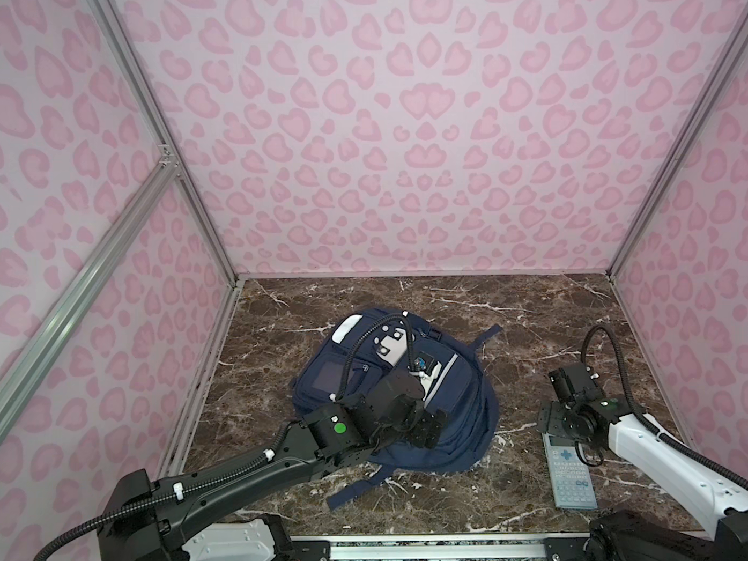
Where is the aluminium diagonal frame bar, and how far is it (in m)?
(89, 262), 0.710 m
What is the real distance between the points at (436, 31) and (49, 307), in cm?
84.8
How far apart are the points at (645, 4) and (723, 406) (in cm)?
82.4
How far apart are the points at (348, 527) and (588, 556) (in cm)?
44.9
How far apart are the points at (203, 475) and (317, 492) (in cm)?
43.9
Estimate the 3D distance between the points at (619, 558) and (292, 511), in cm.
59.2
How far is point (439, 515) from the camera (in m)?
0.804
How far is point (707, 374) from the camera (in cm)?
91.5
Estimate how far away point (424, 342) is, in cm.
99.8
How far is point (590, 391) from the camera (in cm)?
68.0
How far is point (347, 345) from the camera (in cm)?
96.7
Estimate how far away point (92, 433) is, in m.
0.729
